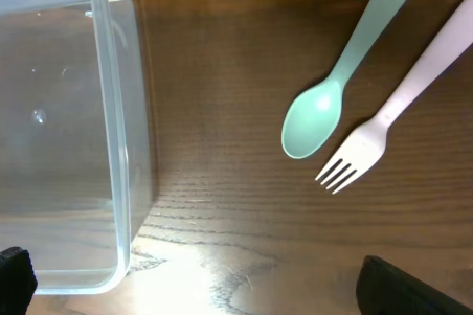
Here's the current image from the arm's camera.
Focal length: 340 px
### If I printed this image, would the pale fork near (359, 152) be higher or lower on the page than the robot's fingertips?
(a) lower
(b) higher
(b)

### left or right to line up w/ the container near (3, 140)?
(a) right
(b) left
(b)

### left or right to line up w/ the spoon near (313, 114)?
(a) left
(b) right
(b)

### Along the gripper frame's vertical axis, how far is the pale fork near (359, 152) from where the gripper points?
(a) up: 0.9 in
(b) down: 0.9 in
(b)

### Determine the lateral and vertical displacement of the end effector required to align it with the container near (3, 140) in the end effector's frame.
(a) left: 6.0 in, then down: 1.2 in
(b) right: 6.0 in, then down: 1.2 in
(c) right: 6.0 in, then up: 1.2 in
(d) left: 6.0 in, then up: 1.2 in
(a)

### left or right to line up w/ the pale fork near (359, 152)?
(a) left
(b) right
(b)

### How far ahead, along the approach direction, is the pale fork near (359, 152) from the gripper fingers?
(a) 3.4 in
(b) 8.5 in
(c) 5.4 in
(c)

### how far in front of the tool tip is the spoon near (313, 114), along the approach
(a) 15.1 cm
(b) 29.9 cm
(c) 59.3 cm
(a)

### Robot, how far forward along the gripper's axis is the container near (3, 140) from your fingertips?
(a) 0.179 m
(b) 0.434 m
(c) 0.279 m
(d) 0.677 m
(a)

